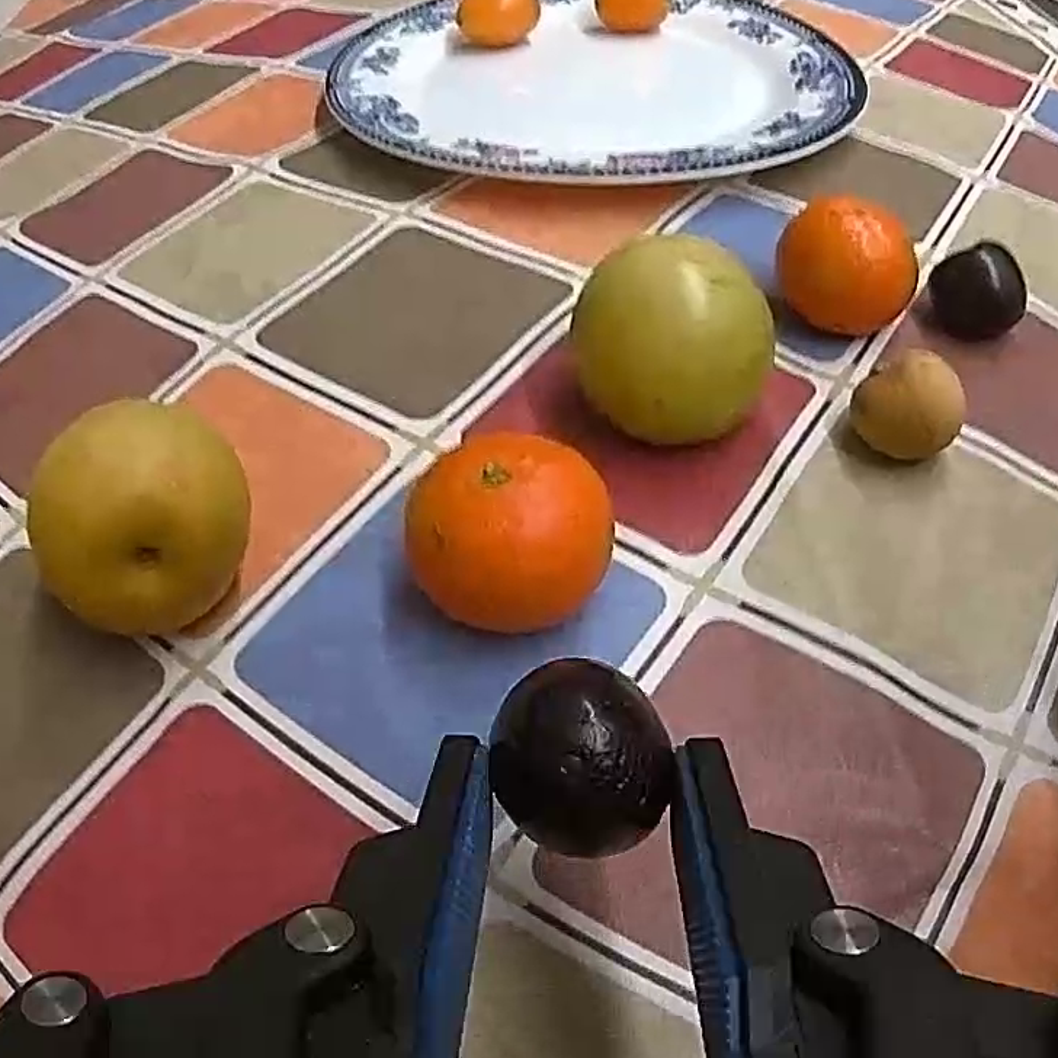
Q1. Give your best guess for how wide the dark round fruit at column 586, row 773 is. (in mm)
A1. about 27 mm

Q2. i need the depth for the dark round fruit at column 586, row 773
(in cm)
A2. about 11.1 cm

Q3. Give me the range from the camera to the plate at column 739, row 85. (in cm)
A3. about 33.1 cm

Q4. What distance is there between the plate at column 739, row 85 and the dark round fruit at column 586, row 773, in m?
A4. about 0.316 m

